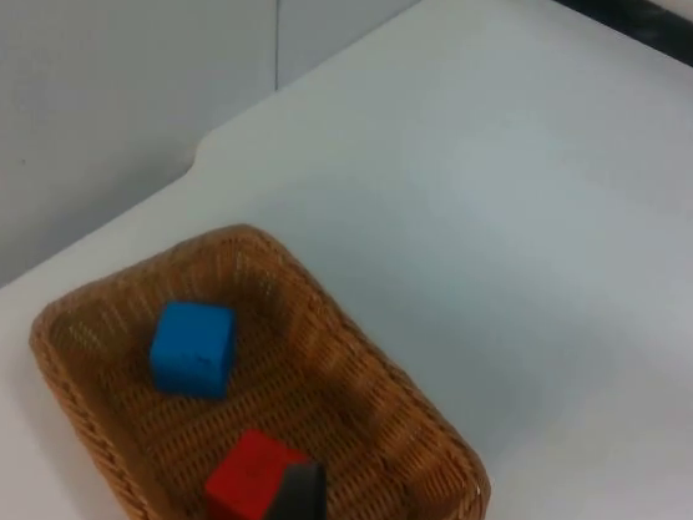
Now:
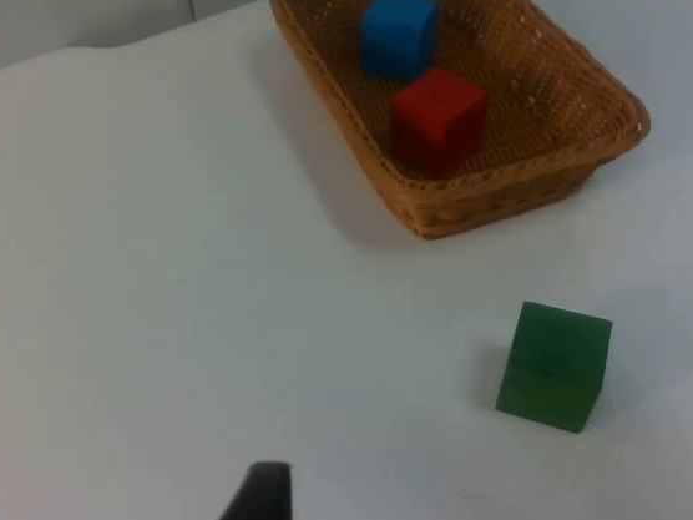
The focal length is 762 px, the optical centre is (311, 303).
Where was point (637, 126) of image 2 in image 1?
[477, 492]
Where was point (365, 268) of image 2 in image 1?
out of view
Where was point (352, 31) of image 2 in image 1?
[137, 330]
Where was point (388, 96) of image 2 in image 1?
[193, 424]
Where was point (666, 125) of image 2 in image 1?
[491, 409]
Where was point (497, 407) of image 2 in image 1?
out of view
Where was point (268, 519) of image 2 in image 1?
on the gripper
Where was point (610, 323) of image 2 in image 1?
out of view
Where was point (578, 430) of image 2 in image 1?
out of view
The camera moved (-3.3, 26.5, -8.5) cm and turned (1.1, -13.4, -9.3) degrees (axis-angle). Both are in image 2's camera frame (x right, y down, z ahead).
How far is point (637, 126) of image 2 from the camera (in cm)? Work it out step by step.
In image 1: (477, 492)
Lens distortion: small
Without the rotation = (477, 492) rotated by (-1.1, 13.4, 9.3) degrees = (640, 565)
Parallax in y = 565 - 126 = 439 px
Pixels from centre = 565 - 303 = 262 px
Depth = (focal length * move down - pixels from centre * move ahead) / parallax = (762 * 26.5 - 262 * (-8.5)) / 439 = (20193 - (-2227)) / 439 = 22420 / 439 = 51.1 cm
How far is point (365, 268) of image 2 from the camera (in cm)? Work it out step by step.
In image 1: out of view, so can't triangulate
Estimated depth ≈ 53.2 cm
